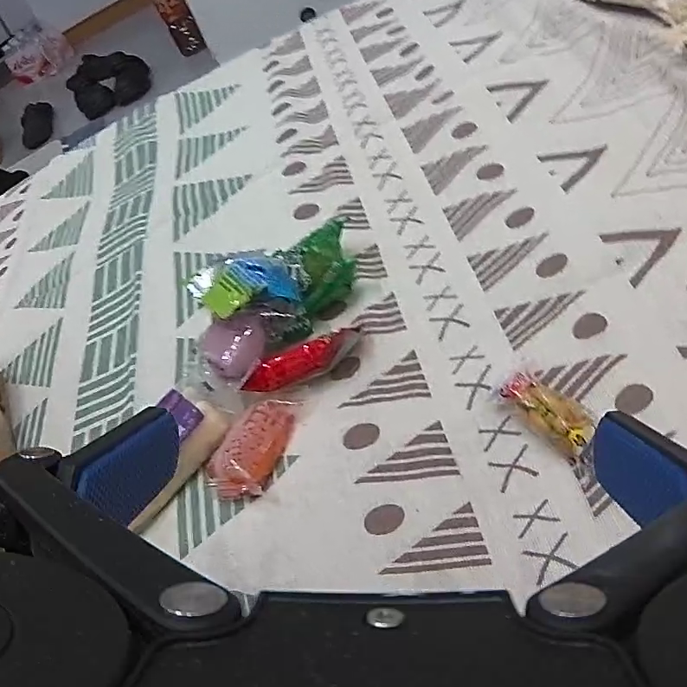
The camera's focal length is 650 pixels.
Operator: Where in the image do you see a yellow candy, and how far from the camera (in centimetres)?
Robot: (545, 412), 27 cm
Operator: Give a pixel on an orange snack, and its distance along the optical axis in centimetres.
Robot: (255, 446), 30 cm
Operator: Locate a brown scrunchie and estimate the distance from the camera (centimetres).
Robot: I can't see the brown scrunchie here.
